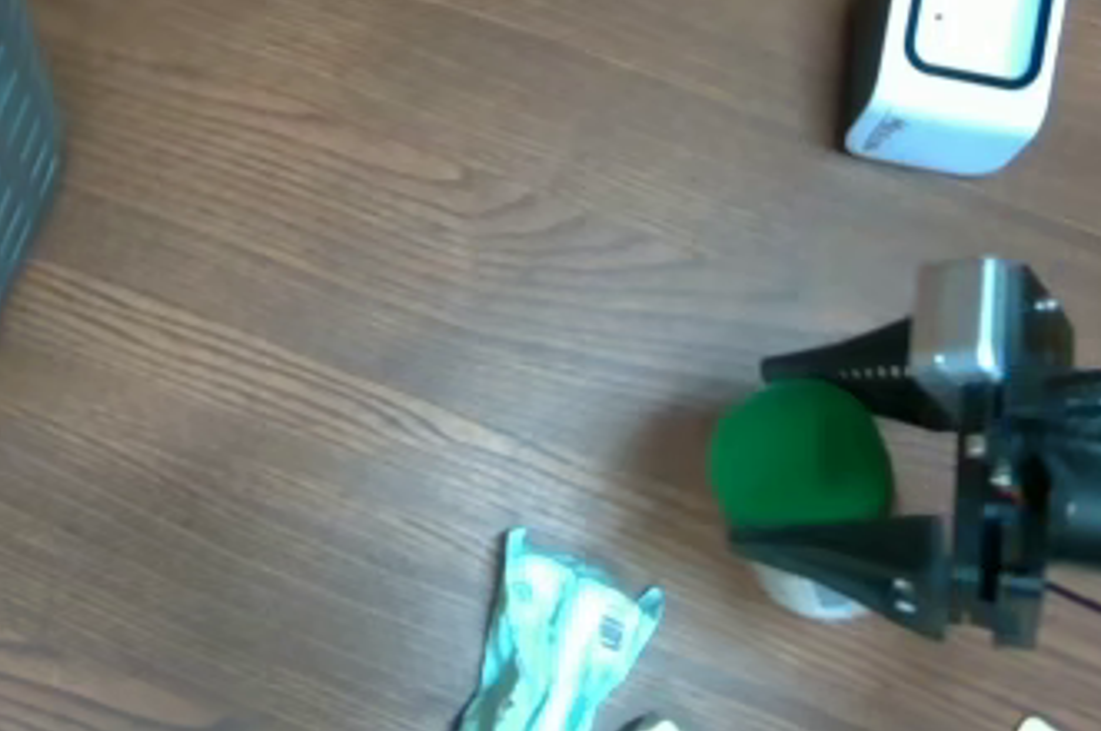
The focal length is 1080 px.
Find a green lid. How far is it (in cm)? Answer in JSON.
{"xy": [799, 466], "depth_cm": 41.0}
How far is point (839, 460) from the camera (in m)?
0.406
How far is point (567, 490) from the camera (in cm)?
52.4
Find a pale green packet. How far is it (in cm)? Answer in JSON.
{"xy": [570, 632], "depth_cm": 47.6}
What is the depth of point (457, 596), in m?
0.504
